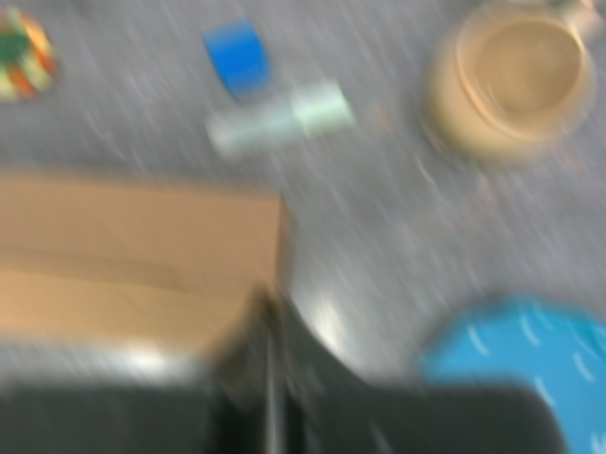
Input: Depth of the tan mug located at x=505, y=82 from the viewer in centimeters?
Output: It's 32.0 centimeters away.
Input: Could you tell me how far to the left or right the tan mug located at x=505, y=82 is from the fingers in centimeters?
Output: It's 18.3 centimeters to the right.
